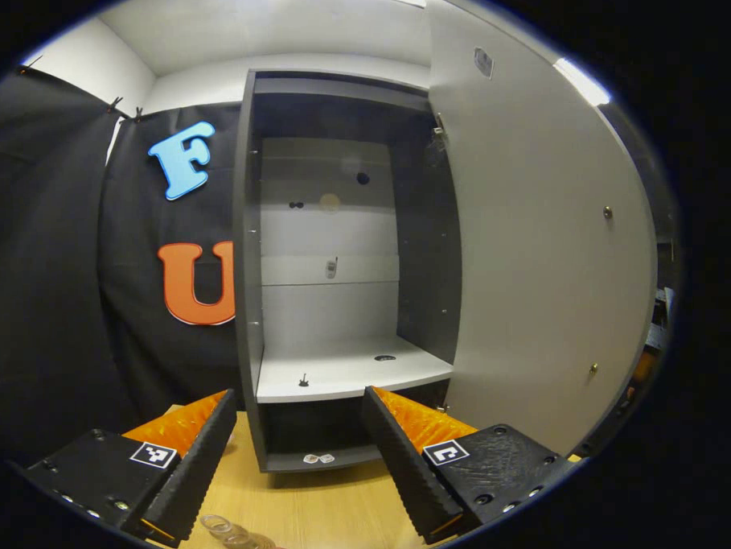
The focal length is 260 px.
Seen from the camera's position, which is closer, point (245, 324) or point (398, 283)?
point (245, 324)

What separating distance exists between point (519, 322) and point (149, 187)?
1068 millimetres

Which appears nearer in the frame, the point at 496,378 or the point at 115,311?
the point at 496,378

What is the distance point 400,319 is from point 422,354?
15.7cm

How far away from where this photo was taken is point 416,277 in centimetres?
58.3

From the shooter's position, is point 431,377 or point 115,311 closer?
point 431,377

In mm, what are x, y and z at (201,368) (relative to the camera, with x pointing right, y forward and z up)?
(-508, 650, -348)

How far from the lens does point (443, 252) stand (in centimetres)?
48.2

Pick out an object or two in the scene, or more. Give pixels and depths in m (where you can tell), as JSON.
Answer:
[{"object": "pale wooden table", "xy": [314, 510]}, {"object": "cabinet door", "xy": [540, 253]}, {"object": "bottle", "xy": [234, 537]}, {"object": "white shelf", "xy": [347, 369], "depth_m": 0.427}]

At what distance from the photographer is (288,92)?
13.05 inches

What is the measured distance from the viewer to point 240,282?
286 mm

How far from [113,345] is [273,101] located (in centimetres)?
95.7

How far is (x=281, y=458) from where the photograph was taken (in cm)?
34.5

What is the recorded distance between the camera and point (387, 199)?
2.183 feet

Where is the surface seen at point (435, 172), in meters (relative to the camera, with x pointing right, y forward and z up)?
(0.151, 0.472, 0.228)

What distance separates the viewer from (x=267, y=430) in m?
0.37

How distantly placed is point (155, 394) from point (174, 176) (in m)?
0.90

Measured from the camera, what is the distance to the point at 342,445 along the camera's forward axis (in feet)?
1.34
